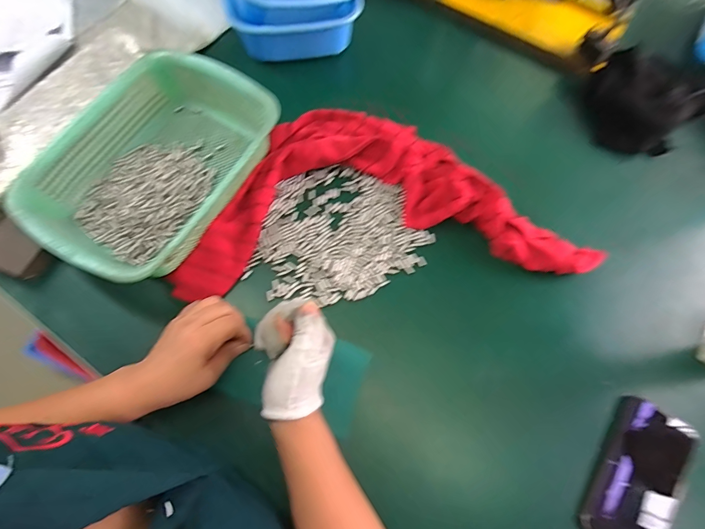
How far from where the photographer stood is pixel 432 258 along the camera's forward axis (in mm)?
497

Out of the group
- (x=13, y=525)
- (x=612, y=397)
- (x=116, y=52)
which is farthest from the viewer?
(x=116, y=52)

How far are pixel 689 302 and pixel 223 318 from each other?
593mm

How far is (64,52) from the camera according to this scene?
0.555m

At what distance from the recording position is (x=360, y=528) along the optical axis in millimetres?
326

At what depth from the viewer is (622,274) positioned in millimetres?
507

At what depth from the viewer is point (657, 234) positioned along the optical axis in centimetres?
52.5

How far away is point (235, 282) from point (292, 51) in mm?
397

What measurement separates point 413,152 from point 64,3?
647 millimetres

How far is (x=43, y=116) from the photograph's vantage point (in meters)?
0.499

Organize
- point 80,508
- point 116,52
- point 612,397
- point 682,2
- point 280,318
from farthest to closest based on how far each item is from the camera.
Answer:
1. point 682,2
2. point 116,52
3. point 612,397
4. point 280,318
5. point 80,508

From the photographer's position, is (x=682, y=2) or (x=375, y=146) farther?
(x=682, y=2)

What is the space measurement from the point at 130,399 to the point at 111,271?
13.1cm

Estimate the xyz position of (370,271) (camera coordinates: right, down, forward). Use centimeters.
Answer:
(2.3, 0.9, 48.8)

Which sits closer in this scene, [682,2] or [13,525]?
[13,525]

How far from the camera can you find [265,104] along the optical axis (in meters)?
0.487

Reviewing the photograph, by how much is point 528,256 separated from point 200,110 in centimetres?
50.2

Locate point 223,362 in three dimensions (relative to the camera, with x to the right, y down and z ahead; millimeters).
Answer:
(-143, 109, 412)

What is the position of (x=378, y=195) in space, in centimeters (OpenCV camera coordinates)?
(3.7, -9.8, 52.8)

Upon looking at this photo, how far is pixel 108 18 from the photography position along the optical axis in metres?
0.626

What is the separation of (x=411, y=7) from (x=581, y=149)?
1.329ft

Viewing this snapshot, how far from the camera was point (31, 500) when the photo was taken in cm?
18.8

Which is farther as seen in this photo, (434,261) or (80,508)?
(434,261)
